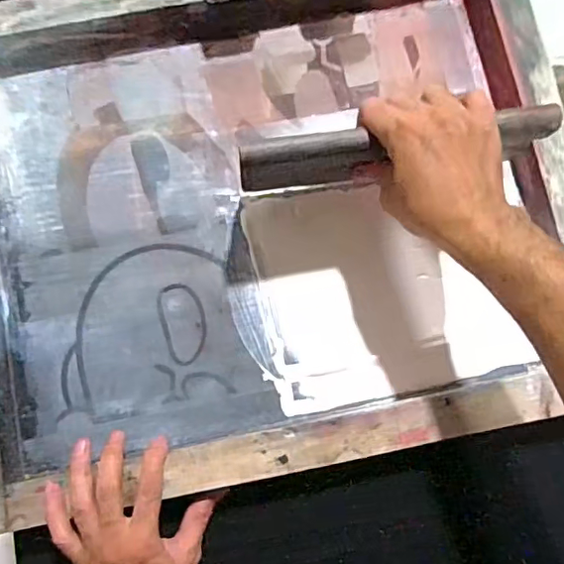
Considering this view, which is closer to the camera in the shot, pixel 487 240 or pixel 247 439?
pixel 487 240

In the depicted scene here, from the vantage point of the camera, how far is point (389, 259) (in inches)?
20.94

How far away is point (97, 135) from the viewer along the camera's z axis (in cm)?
56.2

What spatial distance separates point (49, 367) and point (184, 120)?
27.1cm

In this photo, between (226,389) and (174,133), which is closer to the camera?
(226,389)

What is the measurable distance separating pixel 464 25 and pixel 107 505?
22.23 inches

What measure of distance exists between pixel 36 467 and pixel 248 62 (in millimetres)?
434

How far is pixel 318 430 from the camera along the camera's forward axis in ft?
1.485

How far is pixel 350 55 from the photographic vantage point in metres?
0.590

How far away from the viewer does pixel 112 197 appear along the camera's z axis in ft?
1.789

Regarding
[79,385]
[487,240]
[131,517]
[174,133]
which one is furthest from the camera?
[174,133]

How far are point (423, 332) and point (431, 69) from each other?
0.264 meters

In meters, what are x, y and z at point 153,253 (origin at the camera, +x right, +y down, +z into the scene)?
(-0.122, -0.024, 0.530)

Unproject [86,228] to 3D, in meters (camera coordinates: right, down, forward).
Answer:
(-0.187, -0.048, 0.537)

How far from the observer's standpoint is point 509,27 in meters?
0.550

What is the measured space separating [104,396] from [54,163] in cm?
23.2

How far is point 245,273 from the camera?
0.526 meters

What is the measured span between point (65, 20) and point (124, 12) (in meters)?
0.056

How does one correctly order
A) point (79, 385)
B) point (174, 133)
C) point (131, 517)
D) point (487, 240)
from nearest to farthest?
1. point (487, 240)
2. point (131, 517)
3. point (79, 385)
4. point (174, 133)

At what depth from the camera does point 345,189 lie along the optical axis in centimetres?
54.2

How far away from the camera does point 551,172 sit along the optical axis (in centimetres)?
51.2

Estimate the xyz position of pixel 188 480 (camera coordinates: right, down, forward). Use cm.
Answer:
(-7.7, 16.4, 43.8)

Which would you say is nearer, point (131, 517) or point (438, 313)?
point (131, 517)
